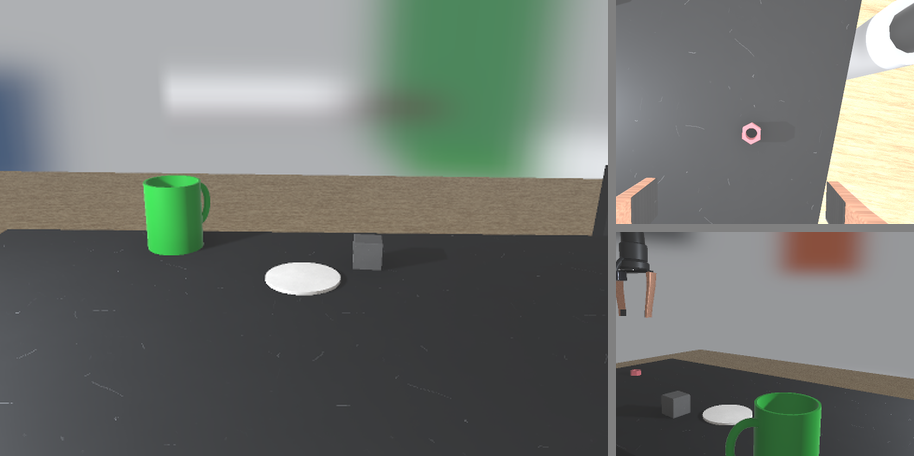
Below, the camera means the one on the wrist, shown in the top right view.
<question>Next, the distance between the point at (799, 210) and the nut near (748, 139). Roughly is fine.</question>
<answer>134 millimeters</answer>
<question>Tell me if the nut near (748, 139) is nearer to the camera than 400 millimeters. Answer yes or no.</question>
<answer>yes</answer>
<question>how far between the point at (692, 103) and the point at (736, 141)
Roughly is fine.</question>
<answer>86 millimeters</answer>
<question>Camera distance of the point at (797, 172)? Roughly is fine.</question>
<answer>269 millimeters</answer>
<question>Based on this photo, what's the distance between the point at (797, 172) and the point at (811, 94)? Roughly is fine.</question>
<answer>118 millimeters</answer>
